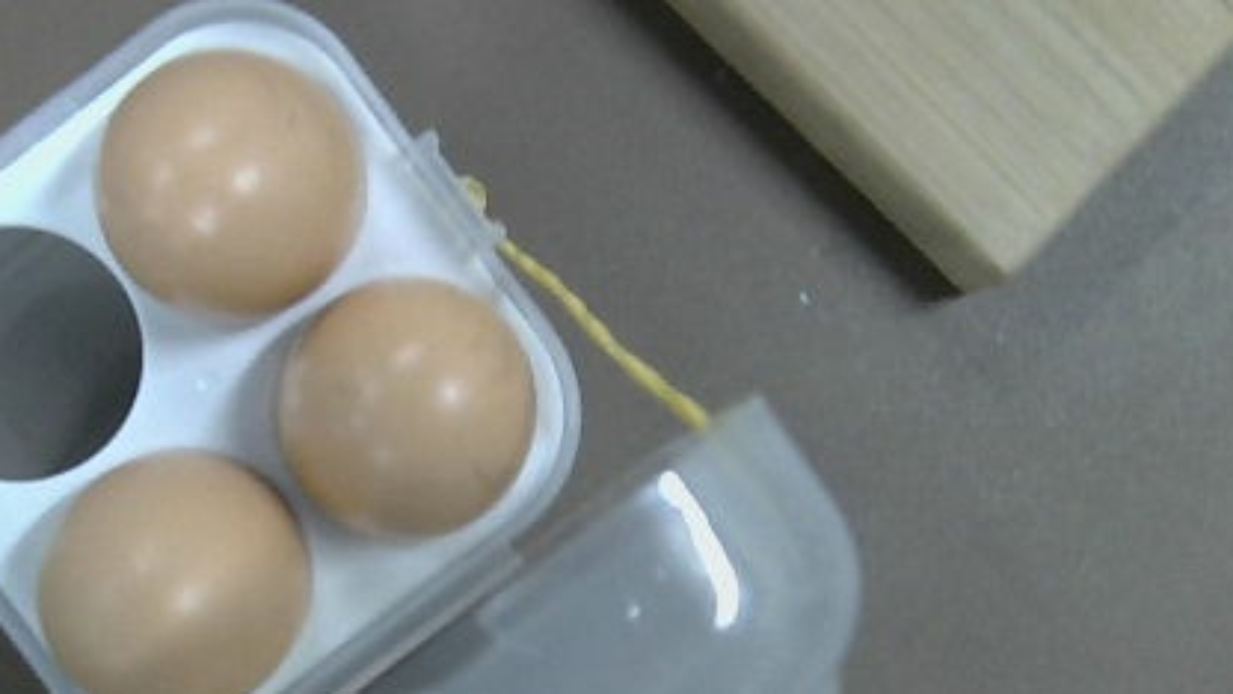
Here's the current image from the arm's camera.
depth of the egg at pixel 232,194 I'd say 204mm.
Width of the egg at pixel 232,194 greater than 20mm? yes
